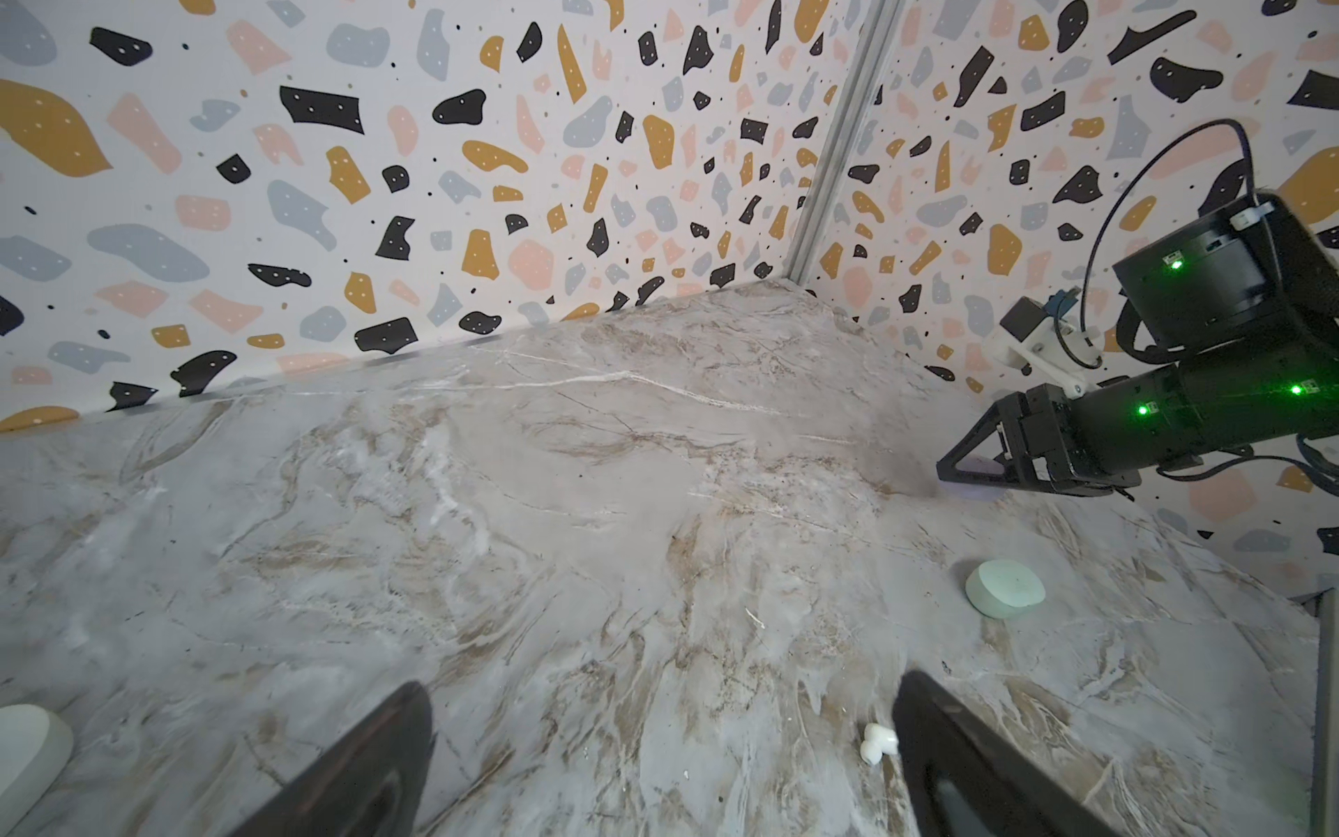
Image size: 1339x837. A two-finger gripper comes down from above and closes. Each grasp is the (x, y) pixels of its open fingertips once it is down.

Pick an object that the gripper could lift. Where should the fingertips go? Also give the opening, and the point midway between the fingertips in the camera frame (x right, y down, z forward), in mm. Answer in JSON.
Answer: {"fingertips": [[974, 562], [1020, 634]], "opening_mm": 62, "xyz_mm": [283, 122, 395]}

